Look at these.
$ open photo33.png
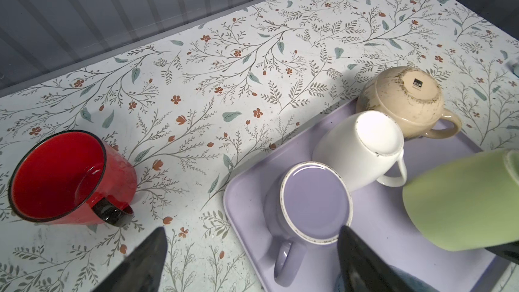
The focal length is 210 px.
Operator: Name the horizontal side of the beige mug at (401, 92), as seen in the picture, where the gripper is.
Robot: Left.
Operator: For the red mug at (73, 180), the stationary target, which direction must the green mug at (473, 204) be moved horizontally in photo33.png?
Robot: Left.
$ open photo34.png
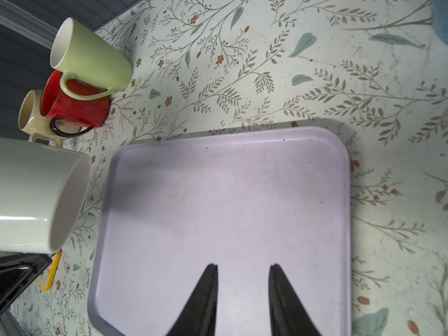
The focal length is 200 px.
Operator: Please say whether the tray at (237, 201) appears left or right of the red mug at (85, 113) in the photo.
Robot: Right.
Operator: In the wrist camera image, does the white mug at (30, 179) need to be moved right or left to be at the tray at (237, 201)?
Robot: Right.
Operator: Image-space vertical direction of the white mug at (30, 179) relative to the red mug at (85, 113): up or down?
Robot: Down.
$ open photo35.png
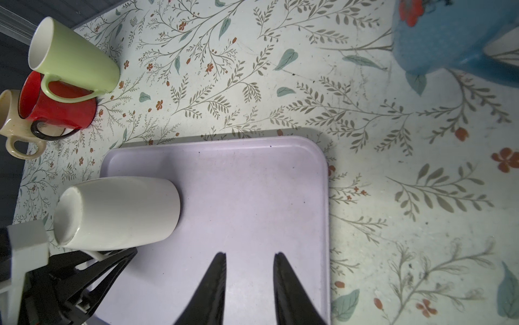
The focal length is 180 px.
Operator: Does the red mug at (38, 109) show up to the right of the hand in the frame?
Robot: No.
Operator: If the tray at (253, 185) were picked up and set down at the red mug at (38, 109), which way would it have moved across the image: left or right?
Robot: Left.
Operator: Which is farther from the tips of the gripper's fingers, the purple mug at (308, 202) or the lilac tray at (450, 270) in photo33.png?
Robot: The lilac tray.
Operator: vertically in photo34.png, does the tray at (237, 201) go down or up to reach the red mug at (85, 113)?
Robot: Up.
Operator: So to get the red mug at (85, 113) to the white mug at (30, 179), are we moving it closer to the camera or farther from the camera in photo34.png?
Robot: Closer.
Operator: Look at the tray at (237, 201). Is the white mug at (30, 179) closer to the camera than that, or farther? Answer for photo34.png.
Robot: Closer.
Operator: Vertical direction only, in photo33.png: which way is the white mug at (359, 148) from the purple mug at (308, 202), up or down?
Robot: Up.
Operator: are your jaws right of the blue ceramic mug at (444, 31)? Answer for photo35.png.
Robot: No.
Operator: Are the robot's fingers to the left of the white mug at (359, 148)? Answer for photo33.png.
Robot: Yes.
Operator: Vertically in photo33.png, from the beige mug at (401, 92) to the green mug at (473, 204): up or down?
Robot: Down.
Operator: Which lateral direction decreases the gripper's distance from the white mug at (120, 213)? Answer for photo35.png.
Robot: Left.
